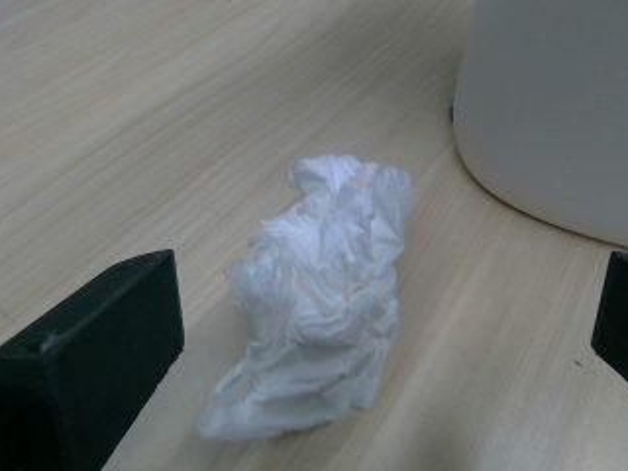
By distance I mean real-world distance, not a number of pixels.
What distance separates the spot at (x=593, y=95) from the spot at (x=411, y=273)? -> 9.0cm
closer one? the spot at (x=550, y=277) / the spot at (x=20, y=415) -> the spot at (x=20, y=415)
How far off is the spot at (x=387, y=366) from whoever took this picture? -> 15.1cm
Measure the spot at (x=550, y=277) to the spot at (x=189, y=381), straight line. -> 14.5cm
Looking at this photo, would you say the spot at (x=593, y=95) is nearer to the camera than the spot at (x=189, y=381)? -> yes
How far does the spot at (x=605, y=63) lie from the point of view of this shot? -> 12.2cm
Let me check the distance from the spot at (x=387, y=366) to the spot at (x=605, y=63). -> 12.0cm
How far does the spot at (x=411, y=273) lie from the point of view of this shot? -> 17.2cm
